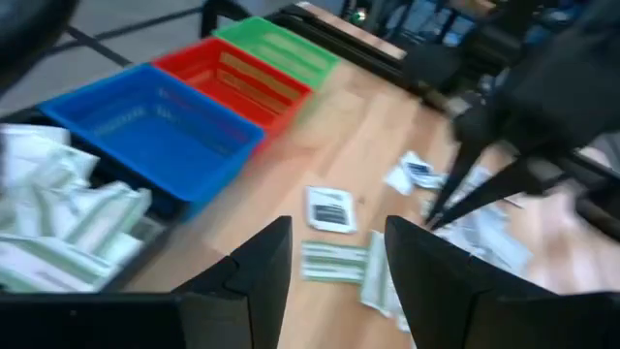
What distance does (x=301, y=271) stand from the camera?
11.25 inches

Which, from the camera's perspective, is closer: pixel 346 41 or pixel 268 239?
pixel 268 239

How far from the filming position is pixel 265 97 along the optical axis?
41.9 centimetres

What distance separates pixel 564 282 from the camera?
374 millimetres

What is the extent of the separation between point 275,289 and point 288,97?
0.36m

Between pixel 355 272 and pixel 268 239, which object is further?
pixel 355 272

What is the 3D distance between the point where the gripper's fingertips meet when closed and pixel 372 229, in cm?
24.4

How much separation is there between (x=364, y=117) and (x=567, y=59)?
322 millimetres

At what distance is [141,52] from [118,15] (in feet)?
1.57

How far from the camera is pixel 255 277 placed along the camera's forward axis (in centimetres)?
6.3

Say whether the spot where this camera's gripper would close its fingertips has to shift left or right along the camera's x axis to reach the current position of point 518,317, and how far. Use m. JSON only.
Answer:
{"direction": "right", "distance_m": 0.021}

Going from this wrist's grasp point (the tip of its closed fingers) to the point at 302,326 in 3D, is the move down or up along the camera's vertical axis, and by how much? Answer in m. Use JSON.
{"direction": "down", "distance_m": 0.102}

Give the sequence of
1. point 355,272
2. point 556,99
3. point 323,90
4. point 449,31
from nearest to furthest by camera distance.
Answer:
point 556,99 → point 355,272 → point 323,90 → point 449,31

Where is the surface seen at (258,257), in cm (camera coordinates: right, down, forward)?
(-1.3, 1.9, 7.4)

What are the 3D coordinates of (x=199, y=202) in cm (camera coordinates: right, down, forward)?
(-9.5, 2.1, 26.2)

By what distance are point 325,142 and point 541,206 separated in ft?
1.12

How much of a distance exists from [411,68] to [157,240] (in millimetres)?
216

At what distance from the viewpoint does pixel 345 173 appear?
392 millimetres

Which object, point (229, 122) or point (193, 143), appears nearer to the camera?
point (229, 122)

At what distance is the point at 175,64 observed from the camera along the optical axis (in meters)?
0.36

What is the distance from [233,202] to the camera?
12.41 inches

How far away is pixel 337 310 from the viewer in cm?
27.1

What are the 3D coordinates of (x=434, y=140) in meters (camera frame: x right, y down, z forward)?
(0.198, -0.060, 0.507)

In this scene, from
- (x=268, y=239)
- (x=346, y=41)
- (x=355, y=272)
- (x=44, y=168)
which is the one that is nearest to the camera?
(x=268, y=239)

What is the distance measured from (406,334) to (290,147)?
240 mm

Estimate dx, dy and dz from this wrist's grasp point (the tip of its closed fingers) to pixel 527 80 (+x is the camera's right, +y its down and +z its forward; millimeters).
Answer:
(118, -76, 75)

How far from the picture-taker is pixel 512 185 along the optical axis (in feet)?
0.66
